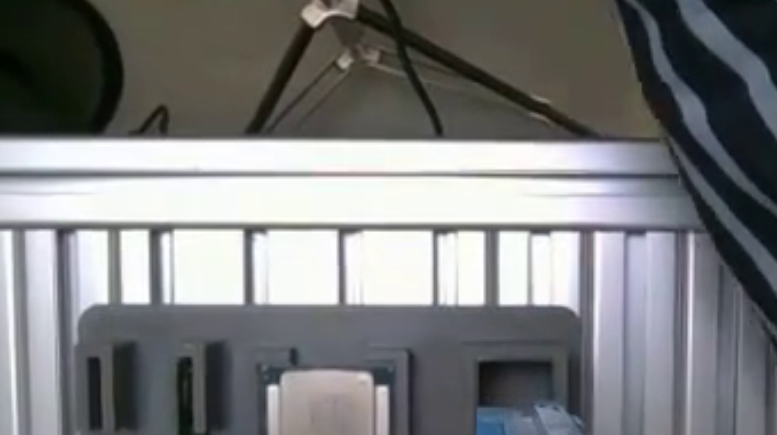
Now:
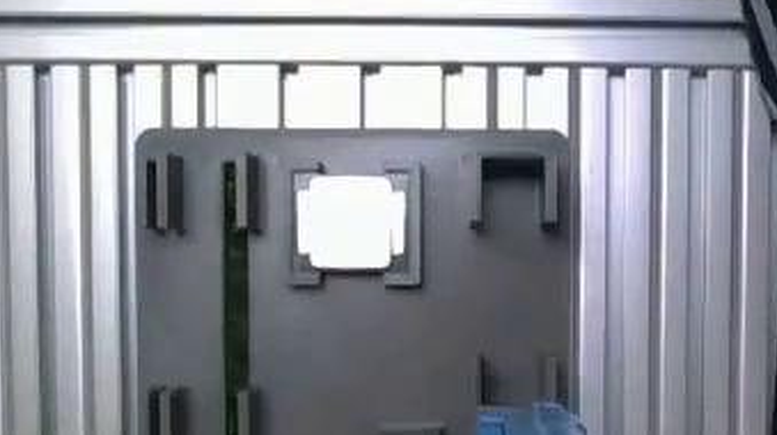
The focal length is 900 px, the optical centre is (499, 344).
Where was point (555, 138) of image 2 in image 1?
[565, 316]
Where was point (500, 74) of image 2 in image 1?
[501, 238]
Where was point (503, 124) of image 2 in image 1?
[504, 300]
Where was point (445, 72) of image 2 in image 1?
[437, 234]
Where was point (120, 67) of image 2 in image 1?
[60, 231]
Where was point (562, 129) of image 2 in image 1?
[573, 305]
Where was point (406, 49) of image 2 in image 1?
[390, 209]
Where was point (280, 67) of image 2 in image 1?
[246, 231]
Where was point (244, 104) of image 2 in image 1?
[205, 274]
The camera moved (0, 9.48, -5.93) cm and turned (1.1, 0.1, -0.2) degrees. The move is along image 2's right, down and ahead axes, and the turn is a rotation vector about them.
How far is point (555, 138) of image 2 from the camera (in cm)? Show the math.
In image 1: (565, 316)
Lens distortion: small
Without the rotation = (565, 316) rotated by (-1.1, -0.1, 0.2) degrees = (563, 334)
Shift in y = 334 − 138 = 196 px
Pixels from centre = 334 − 344 = -10 px
Depth = (focal length × move down − pixels from centre × move ahead) / shift = (900 × 9.48 − (-10) × (-5.93)) / 196 = (8532 − 59.3) / 196 = 8472.7 / 196 = 43.2 cm
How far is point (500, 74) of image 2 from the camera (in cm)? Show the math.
In image 1: (501, 238)
Lens distortion: small
Without the rotation = (501, 238) rotated by (-1.1, -0.1, 0.2) degrees = (500, 255)
Shift in y = 255 − 74 = 181 px
Pixels from centre = 255 − 344 = -89 px
Depth = (focal length × move down − pixels from centre × move ahead) / shift = (900 × 9.48 − (-89) × (-5.93)) / 181 = (8532 − 527.77) / 181 = 8004.23 / 181 = 44.2 cm
